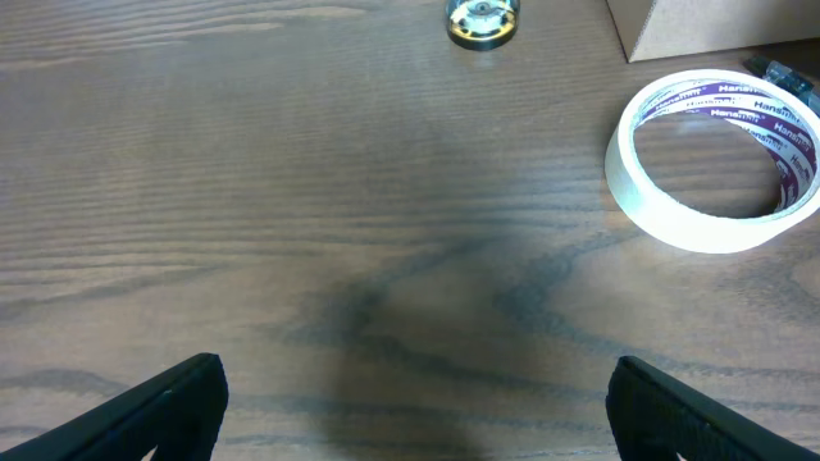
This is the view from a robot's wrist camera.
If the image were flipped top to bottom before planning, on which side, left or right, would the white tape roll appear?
right

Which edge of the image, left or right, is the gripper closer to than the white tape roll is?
left

